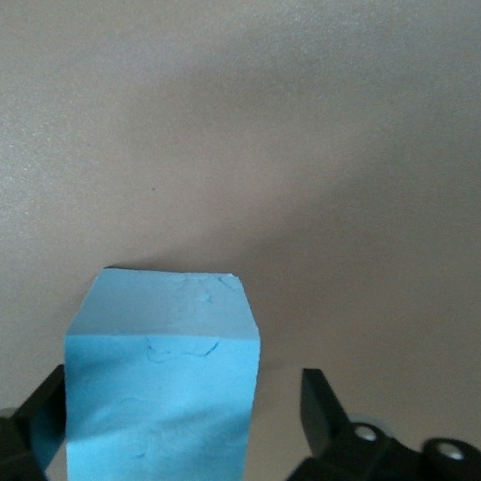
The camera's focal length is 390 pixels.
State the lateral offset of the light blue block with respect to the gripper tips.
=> 0.6 cm to the left
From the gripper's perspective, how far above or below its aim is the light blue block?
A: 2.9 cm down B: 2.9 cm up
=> B
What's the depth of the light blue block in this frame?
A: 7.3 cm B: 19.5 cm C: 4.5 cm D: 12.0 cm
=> D
